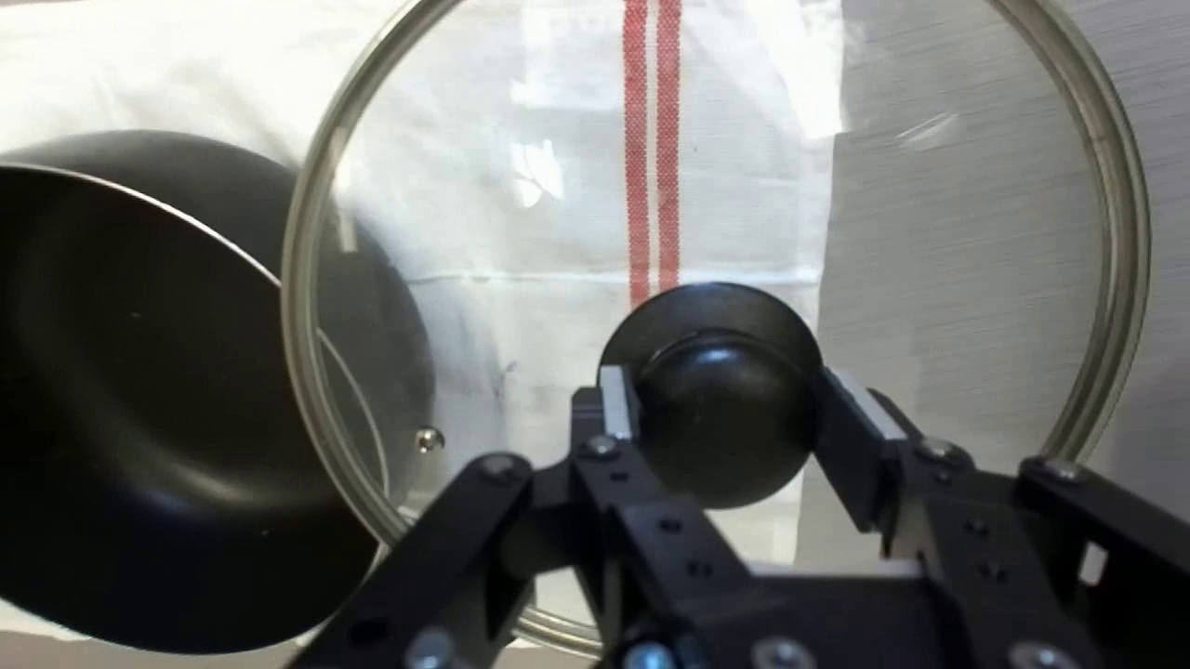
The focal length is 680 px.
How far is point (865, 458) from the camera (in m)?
0.139
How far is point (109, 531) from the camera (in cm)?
37.4
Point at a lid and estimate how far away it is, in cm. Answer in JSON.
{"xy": [861, 156], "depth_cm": 31.3}
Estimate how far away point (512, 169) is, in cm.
32.8
